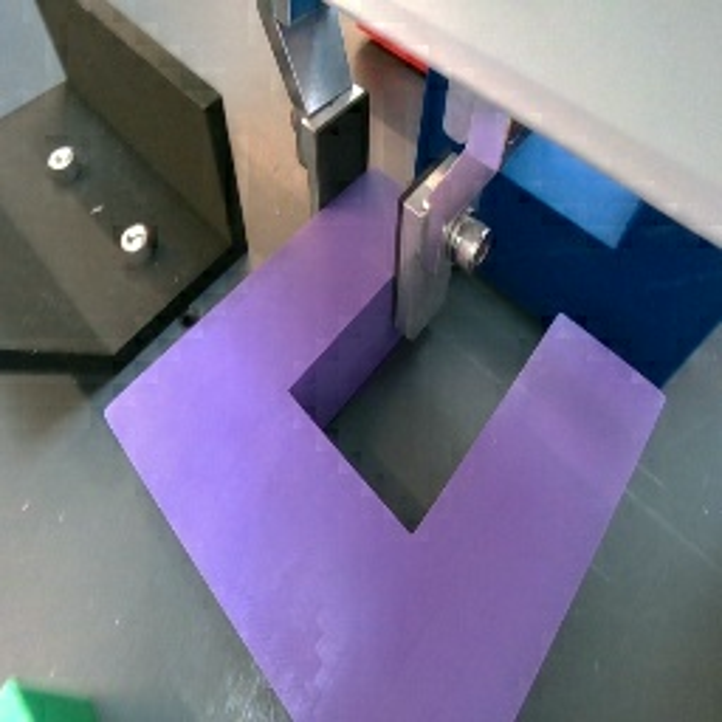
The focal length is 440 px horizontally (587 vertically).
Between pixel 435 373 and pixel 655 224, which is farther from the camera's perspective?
pixel 435 373

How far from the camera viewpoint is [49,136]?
18.7cm

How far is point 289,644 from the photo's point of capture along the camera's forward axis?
0.300 feet

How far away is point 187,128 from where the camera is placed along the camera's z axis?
5.58 inches

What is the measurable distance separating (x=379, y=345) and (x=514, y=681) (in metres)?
0.084

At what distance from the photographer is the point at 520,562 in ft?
0.324

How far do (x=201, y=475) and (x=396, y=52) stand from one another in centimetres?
19.5

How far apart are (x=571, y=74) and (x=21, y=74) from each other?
26.3cm

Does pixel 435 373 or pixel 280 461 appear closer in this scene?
pixel 280 461

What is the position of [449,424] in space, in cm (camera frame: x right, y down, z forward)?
(3.1, 1.5, 14.2)

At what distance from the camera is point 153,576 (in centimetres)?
12.0

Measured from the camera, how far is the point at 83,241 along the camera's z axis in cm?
16.3

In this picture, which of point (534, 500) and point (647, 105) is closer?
point (647, 105)

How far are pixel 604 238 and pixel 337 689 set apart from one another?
11.7 centimetres

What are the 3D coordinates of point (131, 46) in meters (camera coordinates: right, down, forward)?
(-0.073, -0.077, 0.142)

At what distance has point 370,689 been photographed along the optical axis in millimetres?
87

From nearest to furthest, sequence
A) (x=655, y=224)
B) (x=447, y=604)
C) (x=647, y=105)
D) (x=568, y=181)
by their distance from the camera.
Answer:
(x=647, y=105)
(x=447, y=604)
(x=655, y=224)
(x=568, y=181)

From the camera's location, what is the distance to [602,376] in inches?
4.73

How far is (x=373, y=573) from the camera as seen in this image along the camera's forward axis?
0.097 metres

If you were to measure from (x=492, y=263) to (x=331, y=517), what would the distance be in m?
0.098

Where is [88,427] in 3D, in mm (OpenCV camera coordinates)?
(-84, 16, 138)

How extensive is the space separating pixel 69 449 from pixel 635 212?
0.574 ft

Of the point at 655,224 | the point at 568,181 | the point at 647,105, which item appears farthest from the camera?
the point at 568,181
